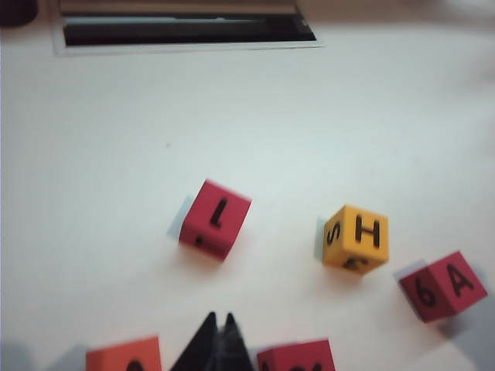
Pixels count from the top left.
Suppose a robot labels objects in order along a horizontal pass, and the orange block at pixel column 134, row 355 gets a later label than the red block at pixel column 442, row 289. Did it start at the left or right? right
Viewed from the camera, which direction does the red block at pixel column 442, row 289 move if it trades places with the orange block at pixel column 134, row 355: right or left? left
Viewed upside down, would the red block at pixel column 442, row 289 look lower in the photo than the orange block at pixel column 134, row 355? yes
